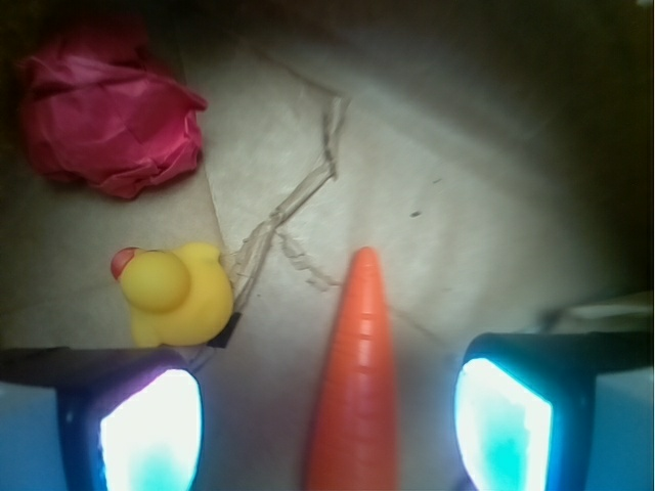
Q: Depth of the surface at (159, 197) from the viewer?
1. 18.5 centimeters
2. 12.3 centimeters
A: 2
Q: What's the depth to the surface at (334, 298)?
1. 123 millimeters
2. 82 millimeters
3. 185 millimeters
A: 1
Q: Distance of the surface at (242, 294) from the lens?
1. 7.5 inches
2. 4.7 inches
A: 2
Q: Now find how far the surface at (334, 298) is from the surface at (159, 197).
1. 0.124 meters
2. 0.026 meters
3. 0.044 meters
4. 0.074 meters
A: 4
